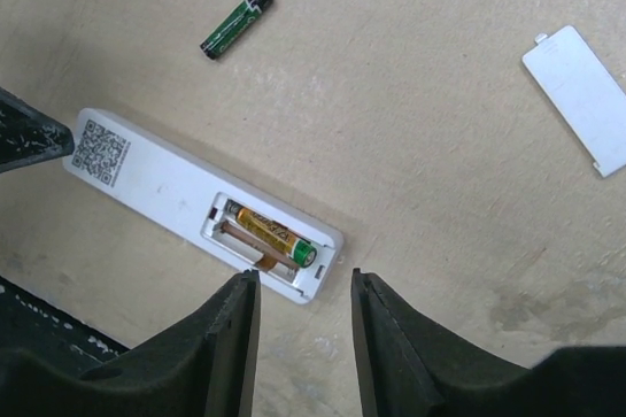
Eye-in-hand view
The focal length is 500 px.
Operator: How far away from the fingertips is the white battery cover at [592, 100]?
A: 145 millimeters B: 90 millimeters C: 234 millimeters
Robot: A: 145 millimeters
Operator: How far away from the fingertips is the gold battery?
A: 79 millimeters B: 149 millimeters
Robot: A: 79 millimeters
